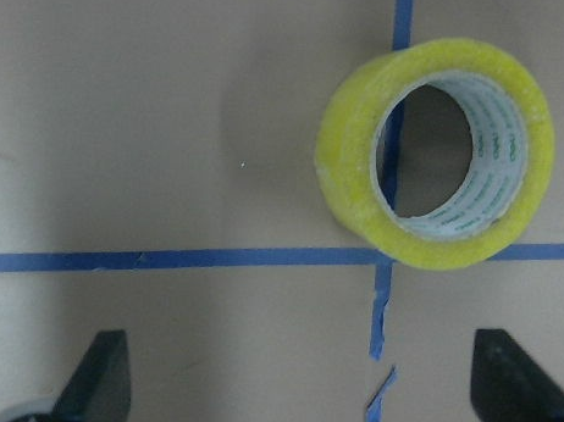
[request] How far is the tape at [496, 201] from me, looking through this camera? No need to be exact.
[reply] 292 mm
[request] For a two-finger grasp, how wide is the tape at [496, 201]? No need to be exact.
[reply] 116 mm
